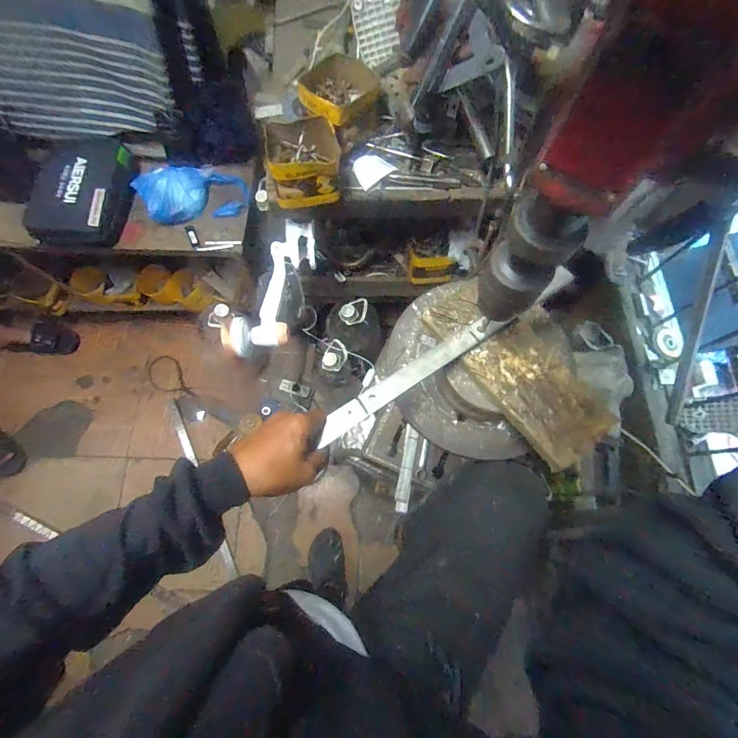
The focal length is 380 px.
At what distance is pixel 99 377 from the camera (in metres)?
1.387

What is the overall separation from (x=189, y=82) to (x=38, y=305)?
900mm

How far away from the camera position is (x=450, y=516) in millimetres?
447

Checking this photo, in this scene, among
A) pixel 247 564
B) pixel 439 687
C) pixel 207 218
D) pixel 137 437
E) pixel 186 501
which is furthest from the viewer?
pixel 137 437

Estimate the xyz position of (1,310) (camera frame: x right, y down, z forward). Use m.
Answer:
(-1.236, -0.197, 1.268)

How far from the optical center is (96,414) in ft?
4.324

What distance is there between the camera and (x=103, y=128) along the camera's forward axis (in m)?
1.122

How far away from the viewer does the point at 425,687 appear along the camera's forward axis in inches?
14.98

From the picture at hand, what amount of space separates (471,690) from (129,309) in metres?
1.424

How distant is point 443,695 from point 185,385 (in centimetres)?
125.4

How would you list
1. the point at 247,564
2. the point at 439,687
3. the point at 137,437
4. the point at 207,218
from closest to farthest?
the point at 439,687
the point at 207,218
the point at 247,564
the point at 137,437

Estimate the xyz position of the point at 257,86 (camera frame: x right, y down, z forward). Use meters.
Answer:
(-0.340, -0.861, 1.152)

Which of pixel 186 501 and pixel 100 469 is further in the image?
pixel 100 469

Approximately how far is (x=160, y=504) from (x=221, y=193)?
3.476ft

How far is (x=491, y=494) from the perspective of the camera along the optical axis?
1.423ft

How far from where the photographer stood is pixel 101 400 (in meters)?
1.319

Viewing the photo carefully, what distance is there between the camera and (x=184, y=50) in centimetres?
102.6

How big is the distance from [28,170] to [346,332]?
37.81 inches

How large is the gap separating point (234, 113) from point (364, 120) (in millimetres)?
711

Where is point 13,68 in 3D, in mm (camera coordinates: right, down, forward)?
(-945, -798, 1002)

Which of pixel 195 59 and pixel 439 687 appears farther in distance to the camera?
pixel 195 59

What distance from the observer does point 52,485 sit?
1.283 meters

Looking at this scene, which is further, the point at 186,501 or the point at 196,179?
the point at 196,179
